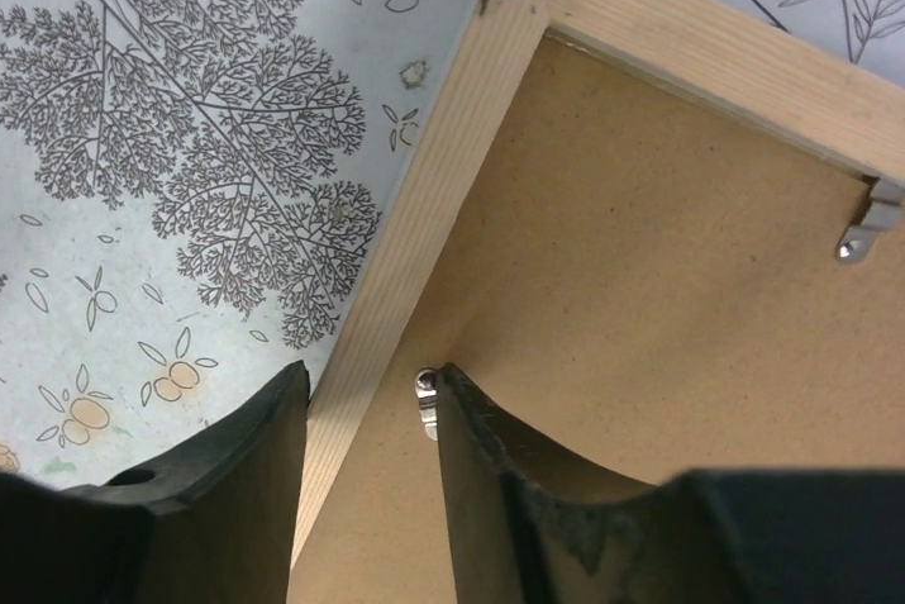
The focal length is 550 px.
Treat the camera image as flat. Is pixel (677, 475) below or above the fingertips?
below
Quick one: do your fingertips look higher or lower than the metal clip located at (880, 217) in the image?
lower
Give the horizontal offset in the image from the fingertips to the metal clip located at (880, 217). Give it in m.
0.121 right
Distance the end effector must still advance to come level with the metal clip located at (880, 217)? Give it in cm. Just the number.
1.7
